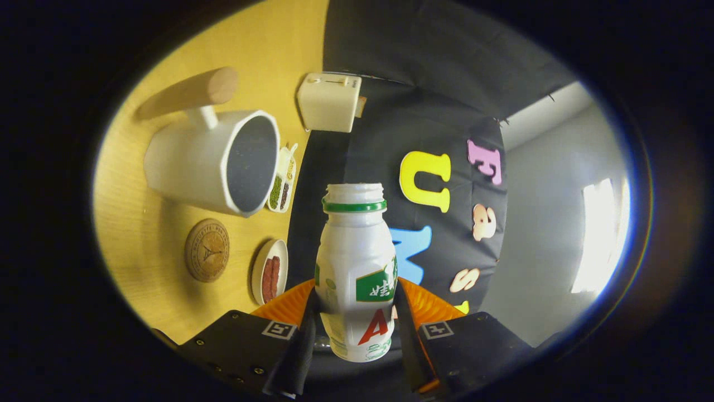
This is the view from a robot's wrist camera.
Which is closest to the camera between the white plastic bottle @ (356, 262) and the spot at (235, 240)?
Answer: That would be the white plastic bottle @ (356, 262).
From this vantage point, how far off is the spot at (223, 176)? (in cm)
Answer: Around 8.9 cm.
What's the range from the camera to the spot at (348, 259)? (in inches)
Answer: About 3.6 in.
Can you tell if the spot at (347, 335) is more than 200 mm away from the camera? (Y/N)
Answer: N
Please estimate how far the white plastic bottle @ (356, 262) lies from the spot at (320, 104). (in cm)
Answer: They're about 52.2 cm apart.
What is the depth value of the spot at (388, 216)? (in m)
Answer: The spot at (388, 216) sits about 0.767 m away.
